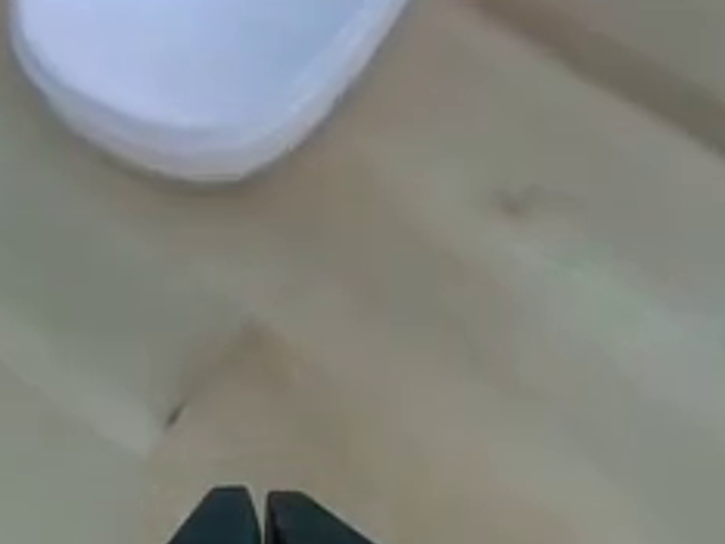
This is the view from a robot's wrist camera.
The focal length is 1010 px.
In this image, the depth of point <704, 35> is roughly 252 mm.
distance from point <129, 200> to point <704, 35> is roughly 137 mm
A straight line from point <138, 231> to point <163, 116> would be 27 mm long.
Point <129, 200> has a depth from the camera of 237 mm.
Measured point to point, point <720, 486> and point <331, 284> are 95 mm apart.
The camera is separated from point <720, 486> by 232 mm.
